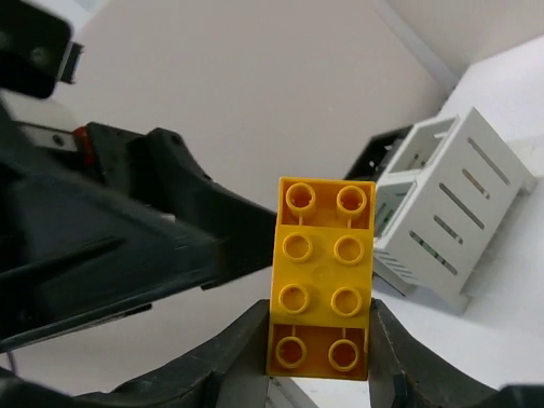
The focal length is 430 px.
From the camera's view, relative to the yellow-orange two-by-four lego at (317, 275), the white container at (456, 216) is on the right.
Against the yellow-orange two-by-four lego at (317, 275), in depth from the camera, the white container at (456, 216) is farther.
